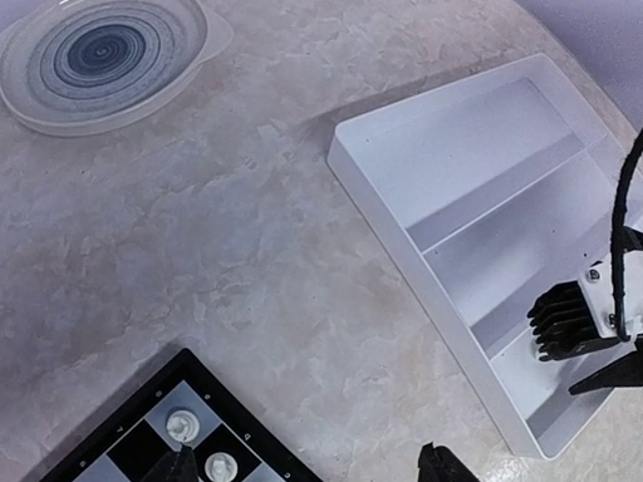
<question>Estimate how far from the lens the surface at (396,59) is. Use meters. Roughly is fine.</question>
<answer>0.38 m</answer>
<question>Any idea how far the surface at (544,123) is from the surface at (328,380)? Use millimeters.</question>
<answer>321 mm</answer>
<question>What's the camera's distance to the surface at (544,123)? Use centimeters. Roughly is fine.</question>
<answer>39 cm</answer>
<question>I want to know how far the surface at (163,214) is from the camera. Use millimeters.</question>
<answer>287 mm</answer>
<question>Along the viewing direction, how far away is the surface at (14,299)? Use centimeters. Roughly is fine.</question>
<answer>24 cm</answer>
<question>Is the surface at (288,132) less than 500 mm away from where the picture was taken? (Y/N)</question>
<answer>Y</answer>
